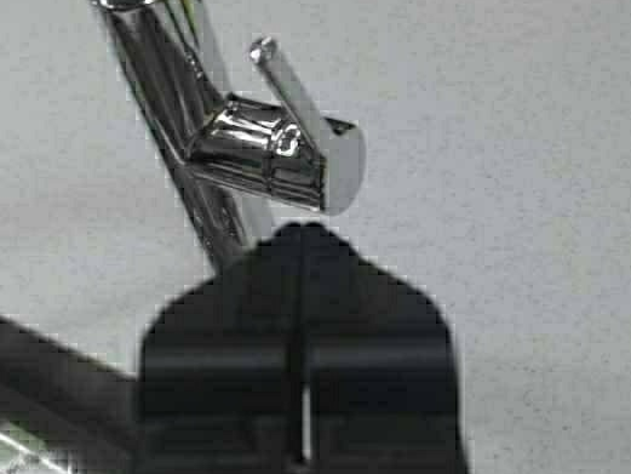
Q: Give the pixel coordinates of the chrome faucet lever.
A: (300, 108)
Q: Depth reading at pixel (112, 91) in inches? A rough figure will do. Write numbers in words.
A: twenty-seven inches
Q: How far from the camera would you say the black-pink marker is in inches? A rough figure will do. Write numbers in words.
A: not found
Q: Please compare pixel (32, 39) and pixel (618, 153) and say which is nearer to the camera.
A: pixel (618, 153)
